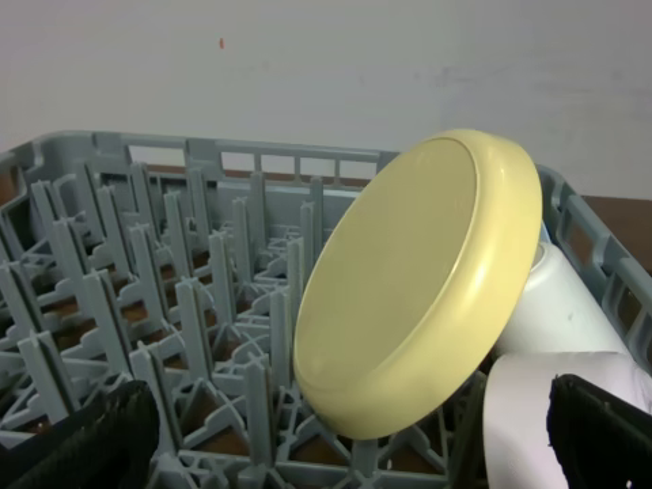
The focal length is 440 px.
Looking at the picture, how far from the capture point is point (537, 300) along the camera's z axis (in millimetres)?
224

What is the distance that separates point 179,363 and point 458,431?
0.629ft

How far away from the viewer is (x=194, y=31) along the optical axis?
0.549 metres

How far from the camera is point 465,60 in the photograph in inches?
20.62

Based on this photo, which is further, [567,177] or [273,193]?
[567,177]

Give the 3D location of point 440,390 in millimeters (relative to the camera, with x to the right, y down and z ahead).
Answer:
(45, 57, 169)

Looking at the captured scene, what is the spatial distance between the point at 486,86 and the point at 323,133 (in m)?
0.214

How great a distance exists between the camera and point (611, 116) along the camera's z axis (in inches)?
21.21

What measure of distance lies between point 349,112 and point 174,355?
38.0 centimetres

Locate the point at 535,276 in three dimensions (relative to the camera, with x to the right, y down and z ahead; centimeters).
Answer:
(11.1, 1.7, 22.7)

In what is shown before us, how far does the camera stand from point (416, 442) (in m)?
0.252

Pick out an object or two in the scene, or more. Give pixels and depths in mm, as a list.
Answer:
- grey dishwasher rack [114,245]: 373 mm
- yellow plate [420,284]: 188 mm

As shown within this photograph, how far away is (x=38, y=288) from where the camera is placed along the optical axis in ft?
1.225

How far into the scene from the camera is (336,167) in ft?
1.407

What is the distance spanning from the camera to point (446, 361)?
165 mm

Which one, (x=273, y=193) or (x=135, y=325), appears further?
(x=273, y=193)

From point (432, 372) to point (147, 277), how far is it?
22.6 cm

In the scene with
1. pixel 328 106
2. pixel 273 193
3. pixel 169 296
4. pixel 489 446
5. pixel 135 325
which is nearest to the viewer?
pixel 489 446
